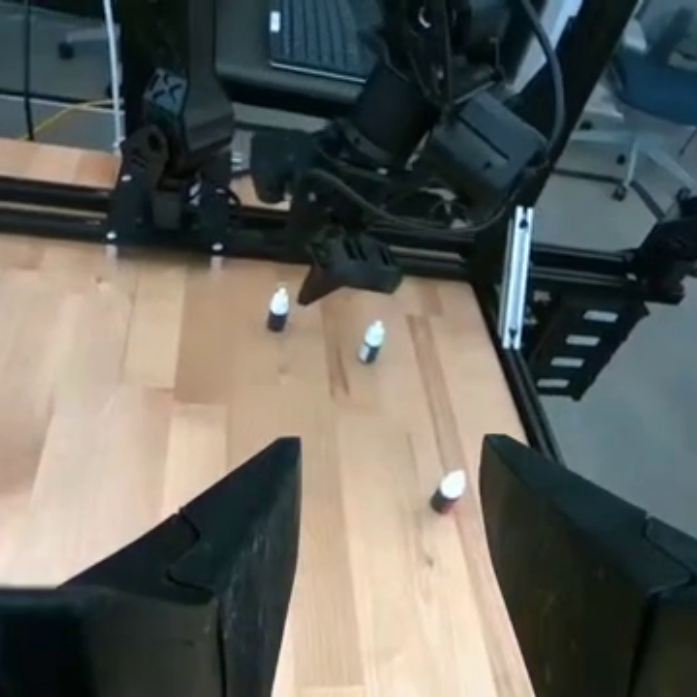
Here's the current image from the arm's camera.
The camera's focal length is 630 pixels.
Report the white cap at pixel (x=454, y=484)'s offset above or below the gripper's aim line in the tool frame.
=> down 8.5 inches
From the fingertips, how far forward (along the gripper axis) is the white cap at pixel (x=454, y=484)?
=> approx. 13.5 inches
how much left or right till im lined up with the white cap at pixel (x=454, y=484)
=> right 3.1 inches
